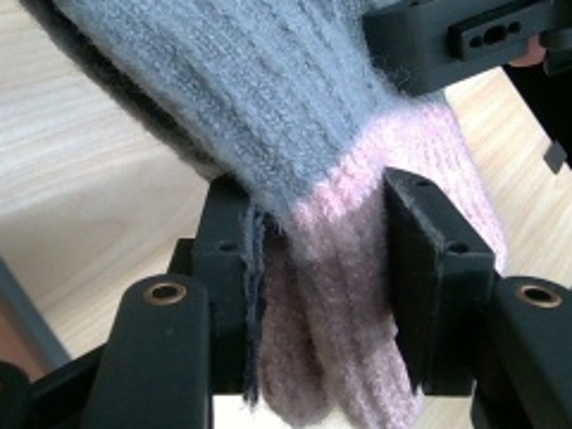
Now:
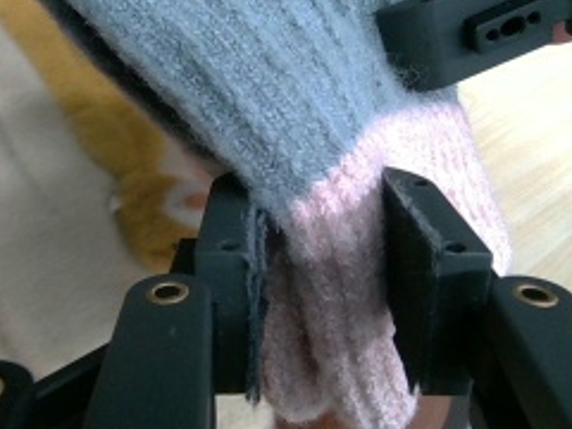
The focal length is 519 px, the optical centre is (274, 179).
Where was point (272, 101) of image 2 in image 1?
moved
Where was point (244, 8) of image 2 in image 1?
moved
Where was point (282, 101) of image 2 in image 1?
moved
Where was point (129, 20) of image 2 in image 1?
moved
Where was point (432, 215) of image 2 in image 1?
on the gripper
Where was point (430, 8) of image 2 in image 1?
moved
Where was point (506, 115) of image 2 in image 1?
hidden
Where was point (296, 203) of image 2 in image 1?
moved
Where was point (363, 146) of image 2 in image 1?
moved
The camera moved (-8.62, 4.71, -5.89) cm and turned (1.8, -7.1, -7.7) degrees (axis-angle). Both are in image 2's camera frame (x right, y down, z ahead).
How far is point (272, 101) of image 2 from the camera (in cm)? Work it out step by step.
In image 1: it moved, so can't triangulate
Depth ≈ 8.5 cm
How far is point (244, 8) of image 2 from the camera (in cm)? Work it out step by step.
In image 1: it moved, so can't triangulate
Depth ≈ 9.5 cm
